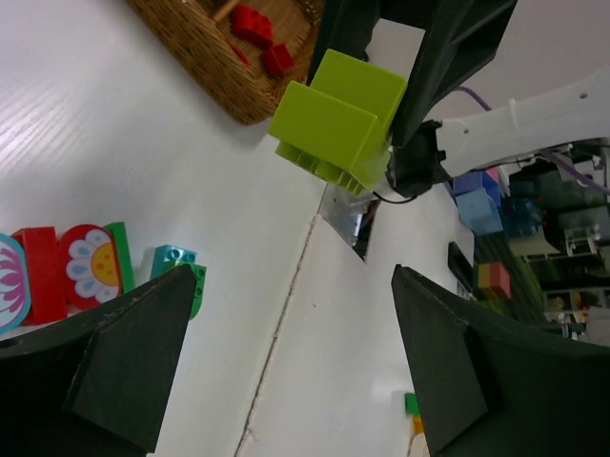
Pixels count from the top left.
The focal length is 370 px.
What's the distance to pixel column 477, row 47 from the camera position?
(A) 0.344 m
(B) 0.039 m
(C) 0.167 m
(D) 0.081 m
(C)

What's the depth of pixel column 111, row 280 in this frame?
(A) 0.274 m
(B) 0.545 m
(A)

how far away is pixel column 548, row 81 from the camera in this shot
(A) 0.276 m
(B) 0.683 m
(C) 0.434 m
(B)

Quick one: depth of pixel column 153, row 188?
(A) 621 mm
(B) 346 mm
(B)

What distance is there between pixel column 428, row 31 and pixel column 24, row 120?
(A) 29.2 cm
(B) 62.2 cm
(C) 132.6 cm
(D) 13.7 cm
(A)

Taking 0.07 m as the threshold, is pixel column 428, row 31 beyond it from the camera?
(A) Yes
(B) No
(A)

